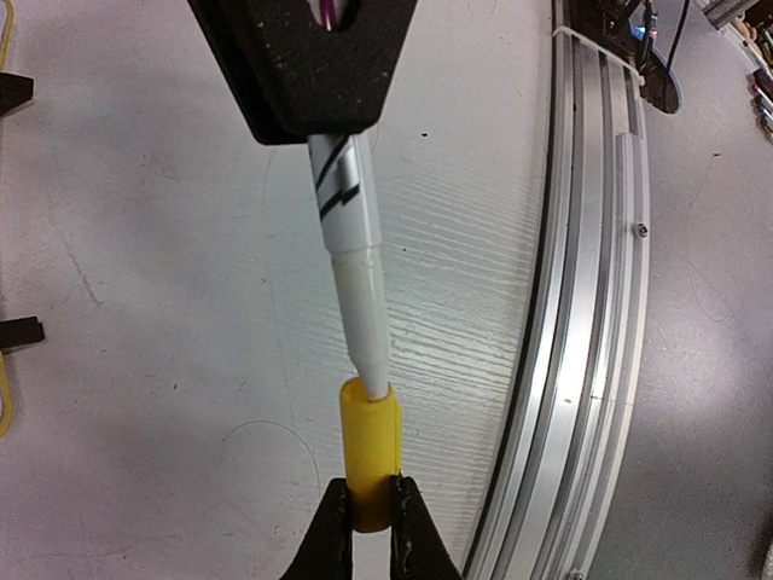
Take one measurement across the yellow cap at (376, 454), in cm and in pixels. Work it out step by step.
Real size ≈ 1.2 cm
Opposite edges: (344, 454), (400, 454)
Size in pixels = 400 - 344 = 56 px
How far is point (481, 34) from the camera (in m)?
0.270
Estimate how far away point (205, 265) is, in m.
0.200
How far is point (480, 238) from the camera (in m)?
0.237
